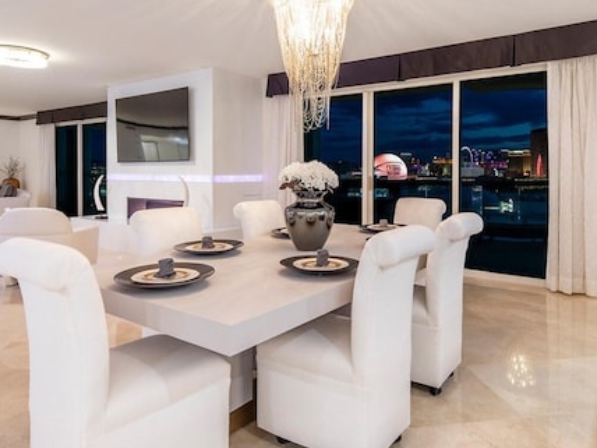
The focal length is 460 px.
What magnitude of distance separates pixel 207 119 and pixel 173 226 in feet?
10.5

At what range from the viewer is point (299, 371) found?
1.81 m

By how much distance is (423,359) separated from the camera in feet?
7.73

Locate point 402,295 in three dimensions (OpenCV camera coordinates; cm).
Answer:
(42, 28, 183)

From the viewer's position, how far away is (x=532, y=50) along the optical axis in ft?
13.4

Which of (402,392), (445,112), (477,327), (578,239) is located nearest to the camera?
(402,392)

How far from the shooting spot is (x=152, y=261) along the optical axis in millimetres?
2553

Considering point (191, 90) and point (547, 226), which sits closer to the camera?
point (547, 226)

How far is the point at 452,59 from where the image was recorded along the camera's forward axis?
15.0 ft

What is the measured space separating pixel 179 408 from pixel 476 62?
4193 millimetres

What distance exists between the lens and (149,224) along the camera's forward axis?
276 centimetres

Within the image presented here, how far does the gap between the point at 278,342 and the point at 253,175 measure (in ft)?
14.9

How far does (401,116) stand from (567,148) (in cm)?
194

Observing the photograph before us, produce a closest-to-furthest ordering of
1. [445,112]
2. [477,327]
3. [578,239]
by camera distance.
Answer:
[477,327], [578,239], [445,112]

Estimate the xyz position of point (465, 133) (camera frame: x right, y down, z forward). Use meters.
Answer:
(1.82, -0.99, 4.91)

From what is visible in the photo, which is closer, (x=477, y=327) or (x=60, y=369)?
(x=60, y=369)

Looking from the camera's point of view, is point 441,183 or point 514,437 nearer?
point 514,437

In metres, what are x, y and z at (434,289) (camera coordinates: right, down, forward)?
(0.68, 0.32, 2.27)

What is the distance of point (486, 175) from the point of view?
4.96 metres

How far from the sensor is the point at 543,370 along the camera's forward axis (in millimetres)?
2625

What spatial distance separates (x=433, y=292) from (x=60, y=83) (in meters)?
6.43

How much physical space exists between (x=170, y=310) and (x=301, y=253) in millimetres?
1083

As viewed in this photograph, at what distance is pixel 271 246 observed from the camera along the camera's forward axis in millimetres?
2703
